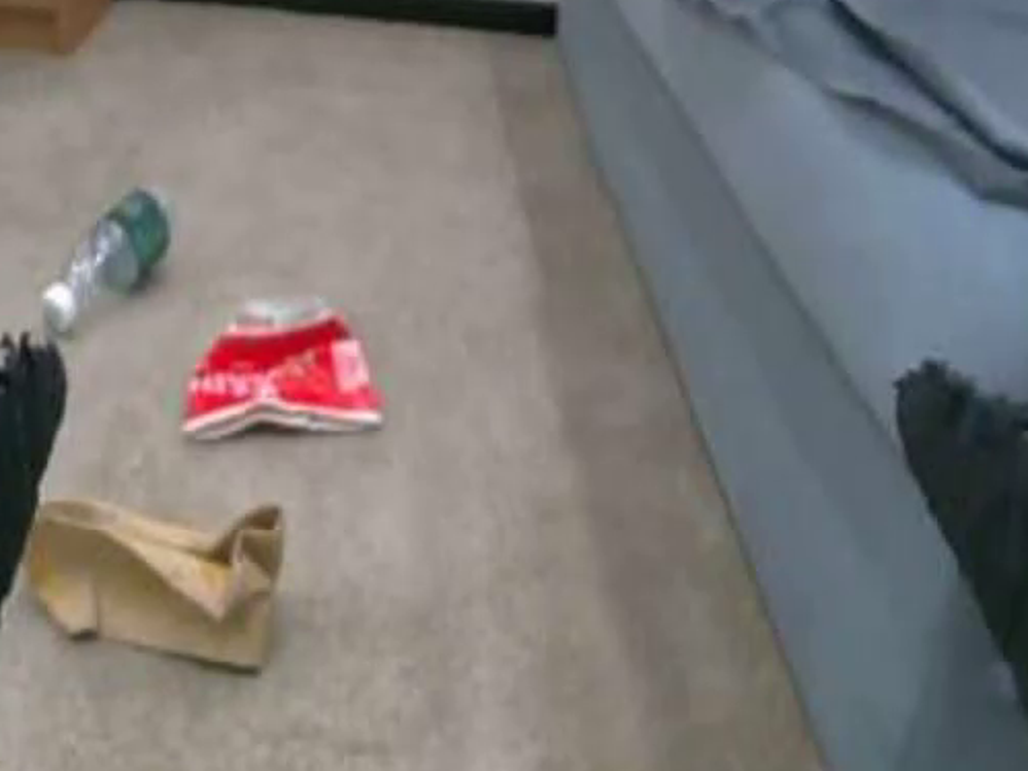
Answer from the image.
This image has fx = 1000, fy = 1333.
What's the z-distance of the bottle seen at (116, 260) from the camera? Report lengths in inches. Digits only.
38.5

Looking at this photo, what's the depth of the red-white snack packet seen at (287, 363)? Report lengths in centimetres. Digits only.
87.5

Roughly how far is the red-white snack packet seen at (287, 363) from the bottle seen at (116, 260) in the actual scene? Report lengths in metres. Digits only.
0.219

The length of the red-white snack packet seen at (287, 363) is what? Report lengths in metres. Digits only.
0.149

